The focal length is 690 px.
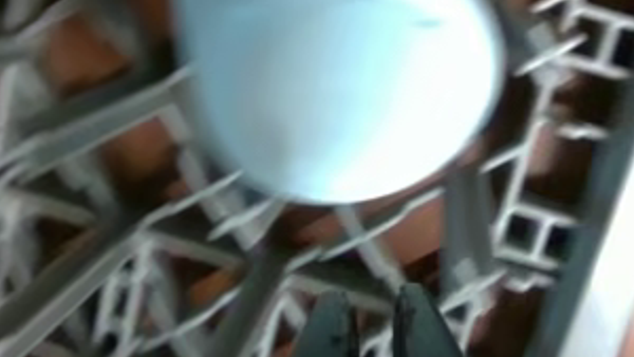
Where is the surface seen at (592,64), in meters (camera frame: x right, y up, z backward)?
(0.086, 0.035, -0.203)

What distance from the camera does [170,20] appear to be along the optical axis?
22.7 cm

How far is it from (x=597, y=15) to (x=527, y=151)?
0.047m

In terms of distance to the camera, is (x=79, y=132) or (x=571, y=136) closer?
(x=571, y=136)

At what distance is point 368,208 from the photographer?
224mm

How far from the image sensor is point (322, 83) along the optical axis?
0.122 meters

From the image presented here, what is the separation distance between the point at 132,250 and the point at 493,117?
0.423 feet

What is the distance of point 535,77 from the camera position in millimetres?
206

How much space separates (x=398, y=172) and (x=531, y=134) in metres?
0.094

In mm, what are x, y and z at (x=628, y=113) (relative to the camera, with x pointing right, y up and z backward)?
(95, 20, -200)

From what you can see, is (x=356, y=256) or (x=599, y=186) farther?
(x=356, y=256)

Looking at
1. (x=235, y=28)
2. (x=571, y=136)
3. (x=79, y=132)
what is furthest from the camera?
(x=79, y=132)

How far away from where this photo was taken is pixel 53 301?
0.656 feet

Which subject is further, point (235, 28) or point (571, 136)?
point (571, 136)

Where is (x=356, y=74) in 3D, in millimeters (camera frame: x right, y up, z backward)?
(7, 19, -121)

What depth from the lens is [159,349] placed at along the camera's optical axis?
26.5 centimetres

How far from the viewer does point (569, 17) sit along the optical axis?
20.0cm

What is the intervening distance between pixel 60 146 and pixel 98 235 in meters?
0.033

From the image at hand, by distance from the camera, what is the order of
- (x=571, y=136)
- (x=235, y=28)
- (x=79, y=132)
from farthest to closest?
(x=79, y=132), (x=571, y=136), (x=235, y=28)

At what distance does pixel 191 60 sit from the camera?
13.3 cm

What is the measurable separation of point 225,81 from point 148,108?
0.346ft

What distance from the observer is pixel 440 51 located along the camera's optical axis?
4.76 inches

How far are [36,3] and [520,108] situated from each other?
160mm
